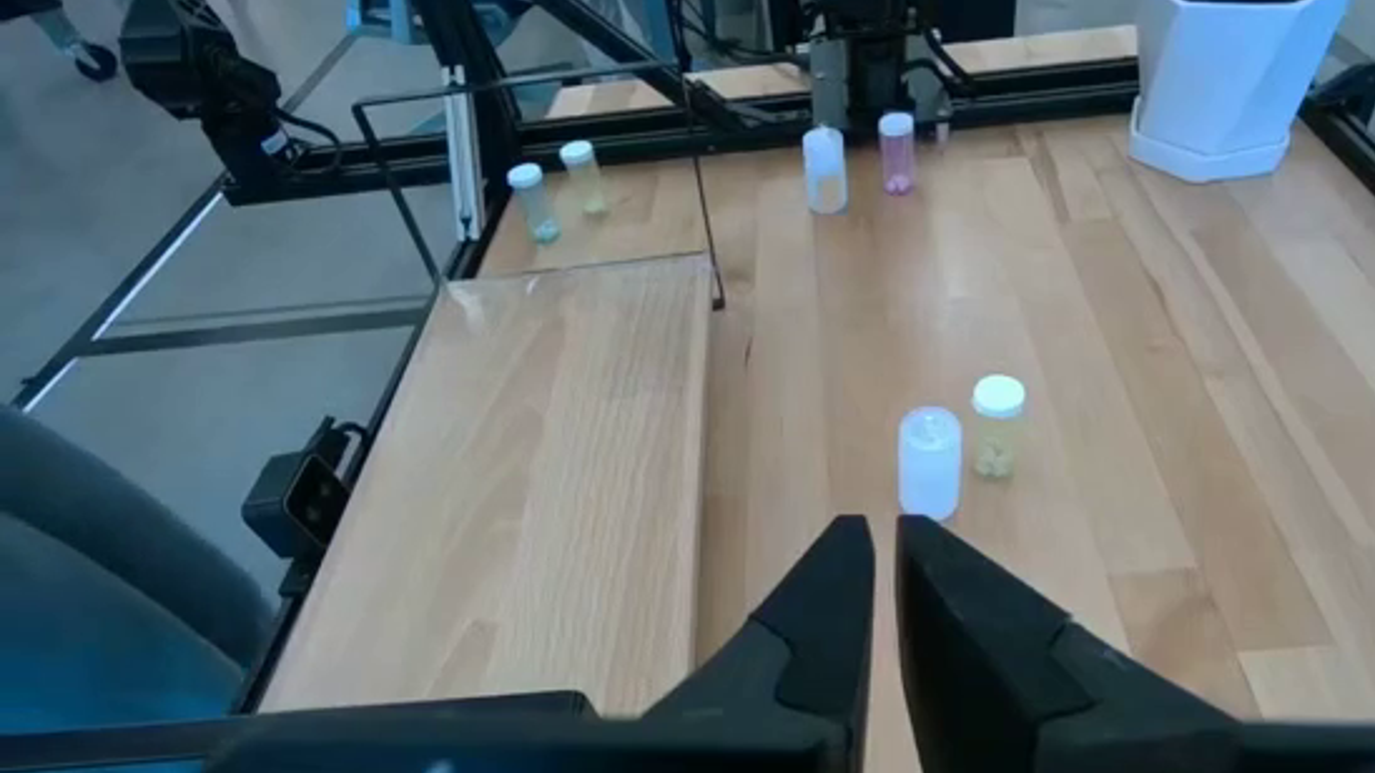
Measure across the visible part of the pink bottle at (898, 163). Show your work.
Physical size ≈ 6.7 cm
Edges: (895, 113), (901, 193)
Size in pixels = sqrt((901 - 895)^2 + (193 - 113)^2) = 80 px
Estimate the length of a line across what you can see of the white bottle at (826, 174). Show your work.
Physical size ≈ 6.8 cm
Edges: (822, 126), (829, 211)
Size in pixels = sqrt((829 - 822)^2 + (211 - 126)^2) = 85 px
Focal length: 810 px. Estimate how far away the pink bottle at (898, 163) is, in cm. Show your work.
Distance from the camera = focal length * physical size / size in pixels = 810 * 6.7 / 80 = 67.8 cm
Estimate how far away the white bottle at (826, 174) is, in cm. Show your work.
Distance from the camera = focal length * physical size / size in pixels = 810 * 6.8 / 85 = 64.8 cm
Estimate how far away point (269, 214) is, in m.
2.61
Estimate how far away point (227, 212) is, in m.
2.65
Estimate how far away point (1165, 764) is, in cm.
4.3
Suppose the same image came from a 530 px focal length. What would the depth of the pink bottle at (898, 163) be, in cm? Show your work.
Distance from the camera = focal length * physical size / size in pixels = 530 * 6.7 / 80 = 44.4 cm
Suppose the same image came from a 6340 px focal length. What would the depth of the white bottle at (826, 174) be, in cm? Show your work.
Distance from the camera = focal length * physical size / size in pixels = 6340 * 6.8 / 85 = 507.2 cm
